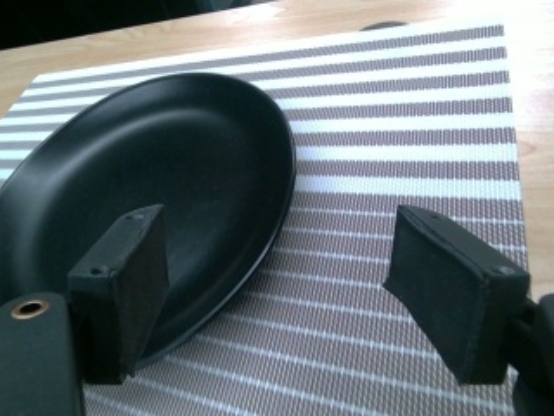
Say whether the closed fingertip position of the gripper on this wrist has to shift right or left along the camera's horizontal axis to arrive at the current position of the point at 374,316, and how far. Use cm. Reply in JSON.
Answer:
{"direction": "right", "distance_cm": 4.1}

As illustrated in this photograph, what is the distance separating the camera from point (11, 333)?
5.7cm

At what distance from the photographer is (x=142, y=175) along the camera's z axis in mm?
249

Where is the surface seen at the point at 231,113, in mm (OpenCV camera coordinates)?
(-30, -62, 244)

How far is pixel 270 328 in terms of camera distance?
6.81 inches

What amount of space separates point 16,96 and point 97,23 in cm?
104.0

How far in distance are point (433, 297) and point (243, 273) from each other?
0.096 m

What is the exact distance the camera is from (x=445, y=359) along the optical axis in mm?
83

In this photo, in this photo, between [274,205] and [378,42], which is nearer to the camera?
[274,205]

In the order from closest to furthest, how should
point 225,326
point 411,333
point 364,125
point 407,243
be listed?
point 407,243 < point 411,333 < point 225,326 < point 364,125

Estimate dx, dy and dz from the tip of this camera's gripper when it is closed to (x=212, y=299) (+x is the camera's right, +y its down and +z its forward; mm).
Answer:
(-30, 35, 58)

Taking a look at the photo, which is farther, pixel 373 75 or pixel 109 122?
pixel 109 122

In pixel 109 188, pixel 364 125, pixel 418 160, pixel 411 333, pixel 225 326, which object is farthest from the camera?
pixel 109 188

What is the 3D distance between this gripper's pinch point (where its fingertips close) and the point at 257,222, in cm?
8.1

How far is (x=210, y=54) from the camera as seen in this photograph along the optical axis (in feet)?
1.070

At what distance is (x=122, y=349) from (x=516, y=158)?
19.5 cm

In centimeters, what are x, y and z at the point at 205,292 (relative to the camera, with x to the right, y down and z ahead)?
(-3.5, 4.1, 18.1)

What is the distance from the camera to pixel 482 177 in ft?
0.619

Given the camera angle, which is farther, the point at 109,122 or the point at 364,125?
the point at 109,122

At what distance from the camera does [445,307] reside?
3.23 inches

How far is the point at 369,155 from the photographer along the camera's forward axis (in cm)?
21.5

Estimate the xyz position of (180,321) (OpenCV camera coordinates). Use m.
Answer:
(-0.045, 0.052, 0.171)

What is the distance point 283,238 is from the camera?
0.199 metres

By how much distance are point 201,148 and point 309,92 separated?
0.272 ft

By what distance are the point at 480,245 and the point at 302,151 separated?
6.21 inches

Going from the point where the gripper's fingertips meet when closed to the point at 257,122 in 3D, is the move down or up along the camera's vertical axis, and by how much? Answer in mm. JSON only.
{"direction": "up", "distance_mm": 58}

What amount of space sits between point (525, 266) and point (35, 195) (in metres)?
0.289
